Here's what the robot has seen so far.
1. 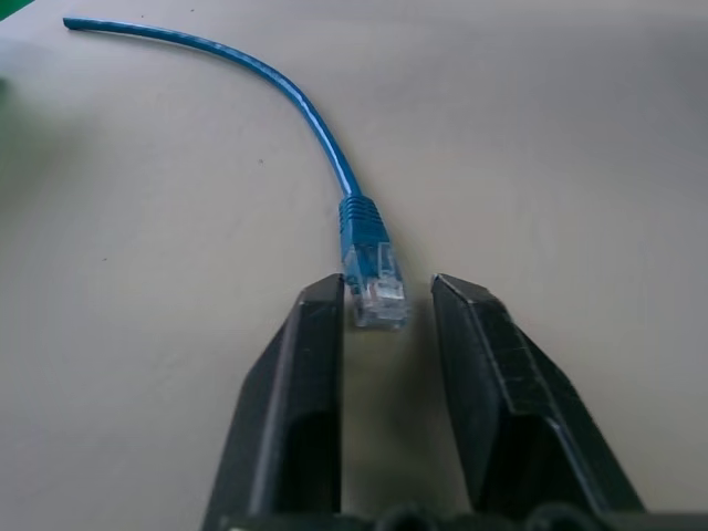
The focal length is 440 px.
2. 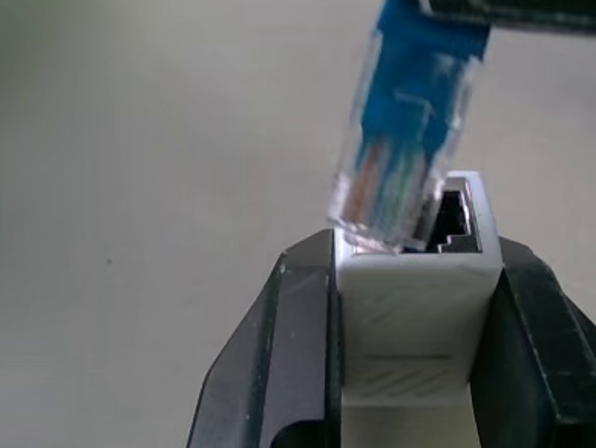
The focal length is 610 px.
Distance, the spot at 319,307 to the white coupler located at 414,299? Around 0.013m.
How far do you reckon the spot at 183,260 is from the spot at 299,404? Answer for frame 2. Around 0.055m.
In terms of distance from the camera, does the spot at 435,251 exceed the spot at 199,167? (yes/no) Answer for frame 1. No.
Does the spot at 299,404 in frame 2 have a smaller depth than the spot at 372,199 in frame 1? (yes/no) Yes.
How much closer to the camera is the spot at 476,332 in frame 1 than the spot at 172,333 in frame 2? 0.034m.
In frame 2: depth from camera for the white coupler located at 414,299 Around 0.075m.
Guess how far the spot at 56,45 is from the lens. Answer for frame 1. Around 0.185m.
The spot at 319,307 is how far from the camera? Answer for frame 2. Around 0.070m.
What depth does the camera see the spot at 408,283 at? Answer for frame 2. Around 0.074m.
